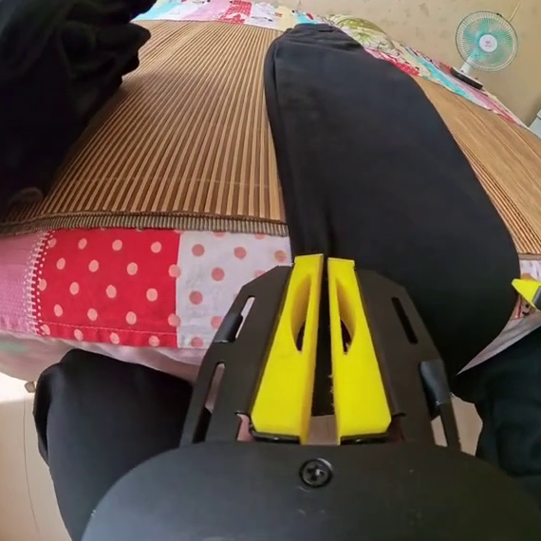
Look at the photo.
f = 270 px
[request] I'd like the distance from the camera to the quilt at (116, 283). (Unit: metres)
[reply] 0.18m
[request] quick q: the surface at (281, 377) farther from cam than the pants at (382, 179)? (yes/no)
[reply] no
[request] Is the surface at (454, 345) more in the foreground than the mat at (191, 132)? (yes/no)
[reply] yes
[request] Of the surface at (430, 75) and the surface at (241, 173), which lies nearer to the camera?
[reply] the surface at (241, 173)
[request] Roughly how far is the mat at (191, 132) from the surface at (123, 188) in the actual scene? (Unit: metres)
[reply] 0.11m
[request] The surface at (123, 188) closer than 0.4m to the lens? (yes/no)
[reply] yes
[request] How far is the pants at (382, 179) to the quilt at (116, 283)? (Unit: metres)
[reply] 0.26m
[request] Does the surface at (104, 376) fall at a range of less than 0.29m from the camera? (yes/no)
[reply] yes
